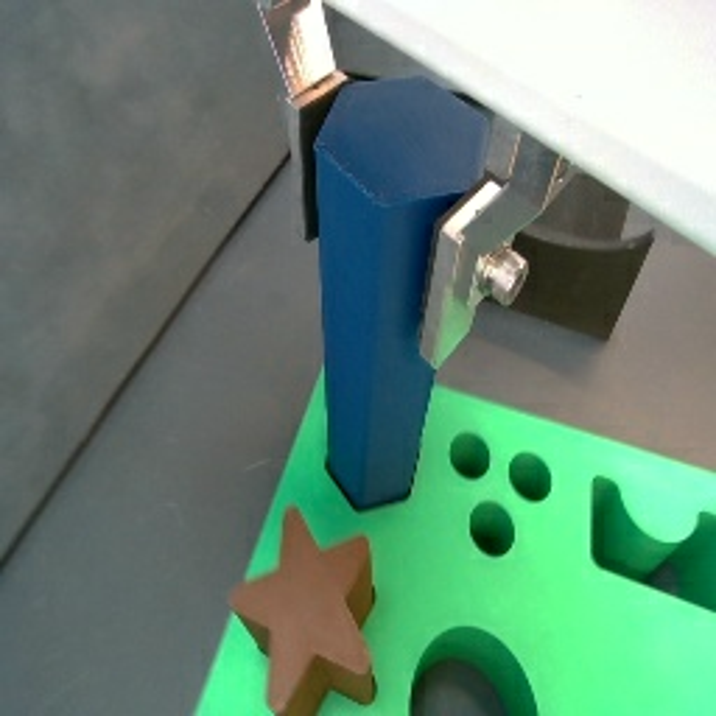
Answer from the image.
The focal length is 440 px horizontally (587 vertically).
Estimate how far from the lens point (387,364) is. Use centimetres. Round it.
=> 16 cm
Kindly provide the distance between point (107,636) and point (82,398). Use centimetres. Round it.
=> 13 cm
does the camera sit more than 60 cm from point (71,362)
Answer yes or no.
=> No
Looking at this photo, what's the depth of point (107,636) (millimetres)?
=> 249 mm
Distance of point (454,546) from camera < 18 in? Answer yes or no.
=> Yes
